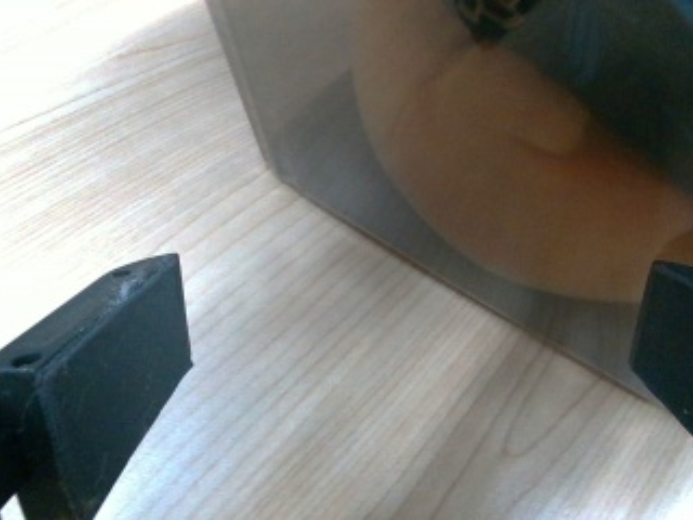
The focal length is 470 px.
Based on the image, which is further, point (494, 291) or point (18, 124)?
point (18, 124)

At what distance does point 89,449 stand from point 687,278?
0.319 feet

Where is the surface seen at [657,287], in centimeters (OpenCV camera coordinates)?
(5.6, 0.5, 8.2)

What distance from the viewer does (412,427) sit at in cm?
13.5

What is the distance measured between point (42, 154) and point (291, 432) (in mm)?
145

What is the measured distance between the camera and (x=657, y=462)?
0.13 meters

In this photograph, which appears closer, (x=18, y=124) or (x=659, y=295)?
(x=659, y=295)

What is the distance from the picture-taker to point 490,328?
0.15 metres

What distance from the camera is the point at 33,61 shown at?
21.2 centimetres

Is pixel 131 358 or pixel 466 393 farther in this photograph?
pixel 466 393

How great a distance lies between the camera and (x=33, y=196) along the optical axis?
17.4 centimetres

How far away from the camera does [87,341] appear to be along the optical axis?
0.216 feet

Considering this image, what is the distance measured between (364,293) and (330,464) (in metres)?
0.05

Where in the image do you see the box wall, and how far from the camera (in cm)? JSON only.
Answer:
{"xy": [512, 196], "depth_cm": 9.8}

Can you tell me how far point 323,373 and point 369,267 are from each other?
40 millimetres

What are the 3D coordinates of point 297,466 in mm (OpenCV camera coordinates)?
(-13, 57, 129)

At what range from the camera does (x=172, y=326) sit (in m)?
0.09

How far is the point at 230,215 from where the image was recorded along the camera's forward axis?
171 mm
